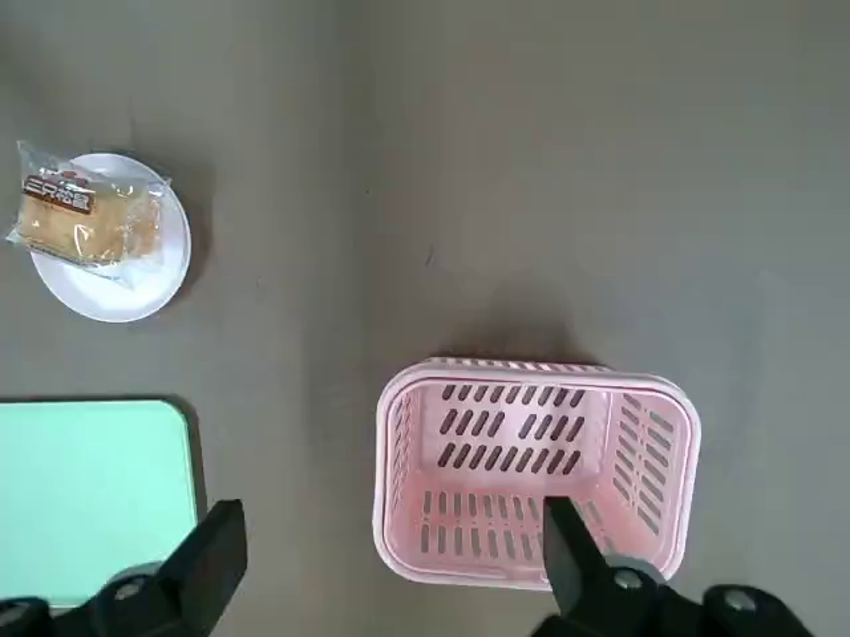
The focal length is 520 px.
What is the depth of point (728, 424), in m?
0.58
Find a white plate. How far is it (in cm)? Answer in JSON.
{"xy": [89, 295], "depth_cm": 59.0}
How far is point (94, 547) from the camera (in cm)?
63.8
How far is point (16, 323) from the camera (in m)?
0.60
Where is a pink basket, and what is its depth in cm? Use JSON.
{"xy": [482, 438], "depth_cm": 59.8}
